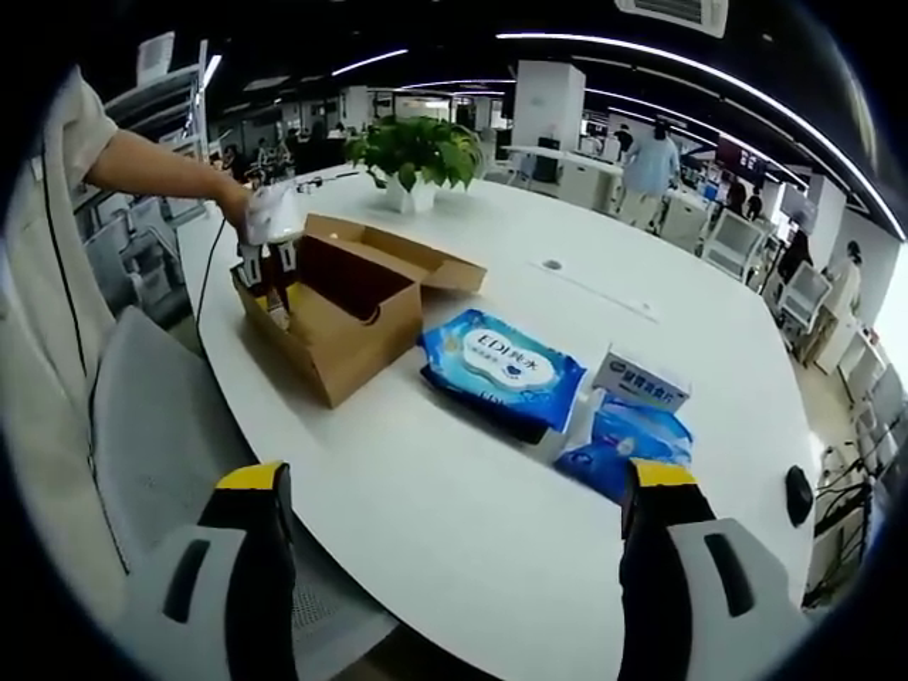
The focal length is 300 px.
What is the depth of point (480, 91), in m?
4.633
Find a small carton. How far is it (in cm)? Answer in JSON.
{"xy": [355, 301], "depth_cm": 44.2}
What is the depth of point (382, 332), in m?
0.324
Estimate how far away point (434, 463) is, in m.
0.270
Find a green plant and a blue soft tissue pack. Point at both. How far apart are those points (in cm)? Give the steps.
Green plant: at (407, 148), depth ≈ 63.7 cm
Blue soft tissue pack: at (490, 365), depth ≈ 31.0 cm
Difference across the image ≈ 52.3 cm
Depth difference = 63.7 - 31.0 = 32.7 cm
Distance = sqrt(difference across the image^2 + depth difference^2) = sqrt(52.3^2 + 32.7^2) = 61.7 cm
